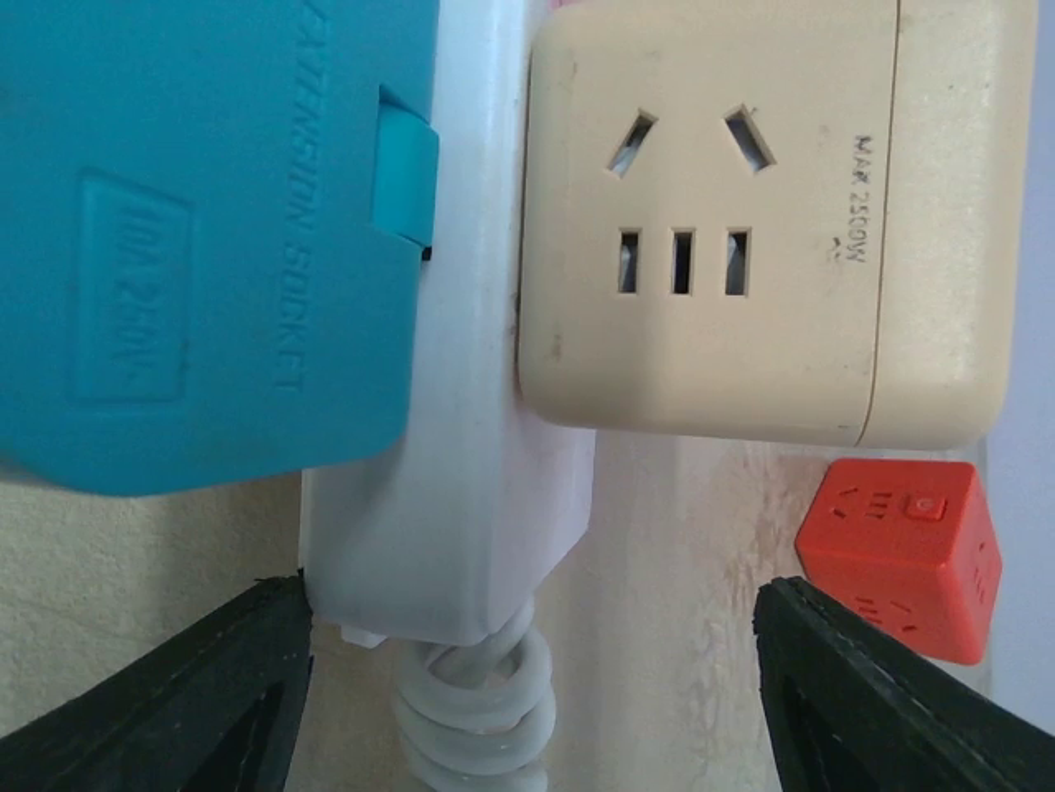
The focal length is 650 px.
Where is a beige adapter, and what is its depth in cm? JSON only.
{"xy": [775, 193], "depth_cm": 7.6}
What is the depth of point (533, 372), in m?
0.08
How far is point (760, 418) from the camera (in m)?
0.08
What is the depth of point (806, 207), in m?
0.07
